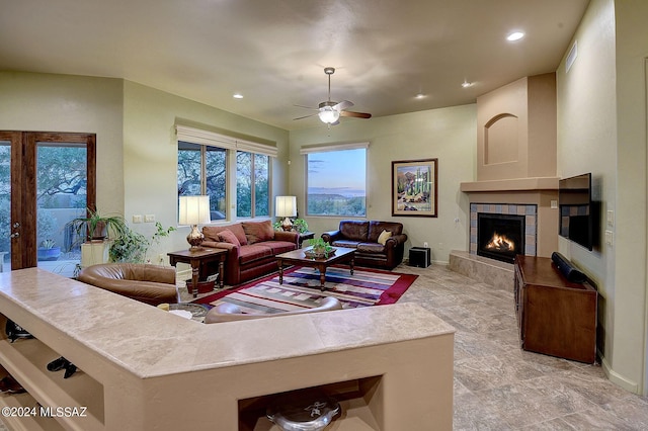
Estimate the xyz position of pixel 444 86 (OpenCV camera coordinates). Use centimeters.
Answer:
(193, -206, 496)

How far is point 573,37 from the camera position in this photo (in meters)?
3.48

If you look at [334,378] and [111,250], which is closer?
[334,378]

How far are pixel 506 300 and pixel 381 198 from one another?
346 cm

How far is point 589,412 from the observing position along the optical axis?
6.54 feet

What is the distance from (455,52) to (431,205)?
128 inches

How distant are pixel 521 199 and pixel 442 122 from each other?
2.25 m

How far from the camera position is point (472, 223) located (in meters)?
5.82

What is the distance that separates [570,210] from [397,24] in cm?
263

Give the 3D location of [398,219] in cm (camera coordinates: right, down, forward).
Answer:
(163, 8, 681)

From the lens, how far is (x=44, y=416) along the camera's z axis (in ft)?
4.13

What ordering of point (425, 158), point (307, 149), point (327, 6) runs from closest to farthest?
point (327, 6), point (425, 158), point (307, 149)

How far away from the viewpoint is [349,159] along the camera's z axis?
24.3ft

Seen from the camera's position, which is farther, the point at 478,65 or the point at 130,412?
the point at 478,65

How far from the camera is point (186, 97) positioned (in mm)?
5391

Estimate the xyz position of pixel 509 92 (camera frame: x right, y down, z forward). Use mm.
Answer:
(2935, -1943, 4910)

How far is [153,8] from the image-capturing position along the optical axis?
2.90m

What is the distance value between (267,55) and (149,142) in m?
2.45

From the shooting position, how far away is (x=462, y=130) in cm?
602

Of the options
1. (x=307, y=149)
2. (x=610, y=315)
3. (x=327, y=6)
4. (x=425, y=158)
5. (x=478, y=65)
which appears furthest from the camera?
(x=307, y=149)

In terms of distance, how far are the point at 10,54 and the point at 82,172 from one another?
1586 millimetres

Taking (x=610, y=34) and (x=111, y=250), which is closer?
(x=610, y=34)

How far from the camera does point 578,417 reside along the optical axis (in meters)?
1.95
